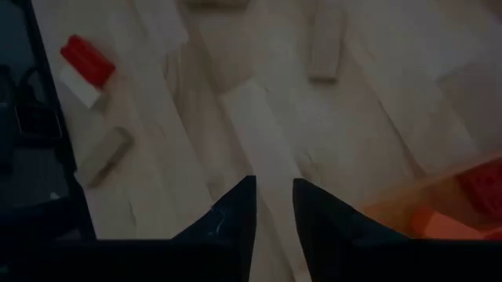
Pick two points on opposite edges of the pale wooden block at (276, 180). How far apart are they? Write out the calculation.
True span ≈ 4.2 cm
Opposite edges: (259, 188), (299, 171)
Span in pixels = sqrt((299 - 259)^2 + (188 - 171)^2) = 43 px
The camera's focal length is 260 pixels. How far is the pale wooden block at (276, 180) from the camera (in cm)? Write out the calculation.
Depth = focal length * true span / span in pixels = 260 * 4.2 / 43 = 25.4 cm
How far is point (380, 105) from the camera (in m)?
0.229
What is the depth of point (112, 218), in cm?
28.5
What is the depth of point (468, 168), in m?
0.204
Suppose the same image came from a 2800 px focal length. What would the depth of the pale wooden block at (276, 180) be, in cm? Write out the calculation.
Depth = focal length * true span / span in pixels = 2800 * 4.2 / 43 = 273.5 cm
